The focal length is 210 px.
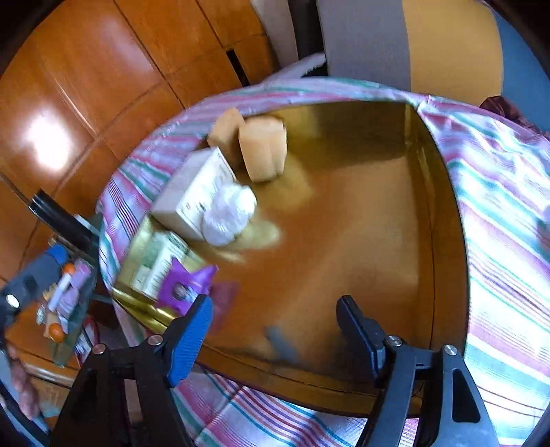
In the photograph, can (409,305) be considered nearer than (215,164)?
Yes

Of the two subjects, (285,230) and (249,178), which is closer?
(285,230)

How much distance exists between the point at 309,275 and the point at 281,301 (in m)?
0.029

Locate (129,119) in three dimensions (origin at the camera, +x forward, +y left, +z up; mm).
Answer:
(609, 593, 495)

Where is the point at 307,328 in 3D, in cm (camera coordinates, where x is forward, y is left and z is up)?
(14.1, -2.4, -6.3)

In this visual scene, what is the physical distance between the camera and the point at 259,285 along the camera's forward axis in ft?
0.565

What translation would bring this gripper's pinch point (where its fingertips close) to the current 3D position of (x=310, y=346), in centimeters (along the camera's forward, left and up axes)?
(0.3, -2.5, -3.8)

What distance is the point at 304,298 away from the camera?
0.153 m

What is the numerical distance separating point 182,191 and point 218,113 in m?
0.390

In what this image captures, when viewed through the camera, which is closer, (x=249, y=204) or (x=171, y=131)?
(x=249, y=204)

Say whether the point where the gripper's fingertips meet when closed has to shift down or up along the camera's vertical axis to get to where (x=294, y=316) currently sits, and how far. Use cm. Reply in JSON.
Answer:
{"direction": "down", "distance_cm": 2.0}

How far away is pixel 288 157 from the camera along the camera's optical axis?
249 mm

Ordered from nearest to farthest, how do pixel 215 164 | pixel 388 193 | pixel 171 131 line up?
1. pixel 388 193
2. pixel 215 164
3. pixel 171 131

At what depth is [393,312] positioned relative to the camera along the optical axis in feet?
0.404

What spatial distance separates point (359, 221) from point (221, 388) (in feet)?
0.581

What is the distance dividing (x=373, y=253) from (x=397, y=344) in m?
0.094

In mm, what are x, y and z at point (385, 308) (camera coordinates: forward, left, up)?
(127, -77, -48)

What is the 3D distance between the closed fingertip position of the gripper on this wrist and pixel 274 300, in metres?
0.033

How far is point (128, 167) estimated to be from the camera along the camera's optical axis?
21.45 inches

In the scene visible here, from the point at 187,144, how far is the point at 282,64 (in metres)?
1.145

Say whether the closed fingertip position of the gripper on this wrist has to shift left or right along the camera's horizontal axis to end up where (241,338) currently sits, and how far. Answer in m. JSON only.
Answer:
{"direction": "left", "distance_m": 0.027}

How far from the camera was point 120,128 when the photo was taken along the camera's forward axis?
0.594 meters

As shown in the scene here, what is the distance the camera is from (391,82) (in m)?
0.553

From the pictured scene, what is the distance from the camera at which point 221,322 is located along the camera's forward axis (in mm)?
165

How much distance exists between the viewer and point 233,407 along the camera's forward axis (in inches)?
4.67

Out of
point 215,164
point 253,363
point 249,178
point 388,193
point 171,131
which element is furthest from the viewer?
point 171,131

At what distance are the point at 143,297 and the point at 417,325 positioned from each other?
0.795 ft
